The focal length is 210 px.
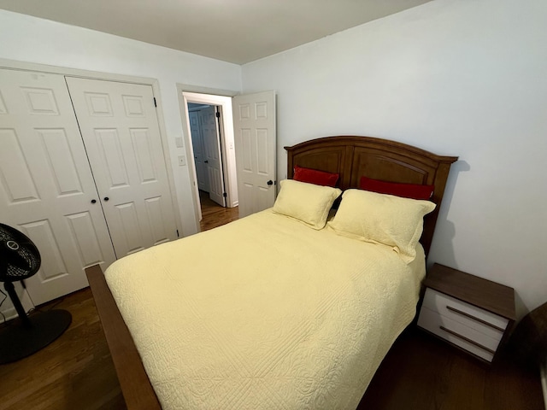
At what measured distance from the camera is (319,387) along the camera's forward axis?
73 centimetres

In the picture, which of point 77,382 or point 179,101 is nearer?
point 77,382

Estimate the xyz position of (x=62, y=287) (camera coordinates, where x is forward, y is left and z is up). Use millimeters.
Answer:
(2057, 2025, -793)

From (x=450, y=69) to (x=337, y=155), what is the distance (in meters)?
0.97

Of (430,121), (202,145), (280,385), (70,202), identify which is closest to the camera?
(280,385)

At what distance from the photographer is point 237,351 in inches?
31.4

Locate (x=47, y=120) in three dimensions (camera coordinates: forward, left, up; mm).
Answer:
(1760, 1859, 700)

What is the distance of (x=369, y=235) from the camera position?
1.56 m

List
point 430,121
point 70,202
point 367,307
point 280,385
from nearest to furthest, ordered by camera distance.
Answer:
1. point 280,385
2. point 367,307
3. point 430,121
4. point 70,202

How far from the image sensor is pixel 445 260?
1715 millimetres

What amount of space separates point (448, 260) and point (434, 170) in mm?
740

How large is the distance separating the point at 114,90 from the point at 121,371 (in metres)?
2.30

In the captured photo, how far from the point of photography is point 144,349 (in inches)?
33.9

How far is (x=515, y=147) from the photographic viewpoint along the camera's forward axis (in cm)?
133

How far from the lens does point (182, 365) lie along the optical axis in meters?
0.77

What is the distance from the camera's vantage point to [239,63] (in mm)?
2797

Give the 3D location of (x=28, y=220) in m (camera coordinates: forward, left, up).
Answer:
(1.81, 2.07, -0.13)

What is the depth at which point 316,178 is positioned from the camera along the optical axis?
215cm

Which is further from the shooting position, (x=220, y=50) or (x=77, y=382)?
(x=220, y=50)

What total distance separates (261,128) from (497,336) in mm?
2653

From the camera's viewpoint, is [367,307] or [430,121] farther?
[430,121]

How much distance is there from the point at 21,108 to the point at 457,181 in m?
3.33

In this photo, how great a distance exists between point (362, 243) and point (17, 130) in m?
2.78
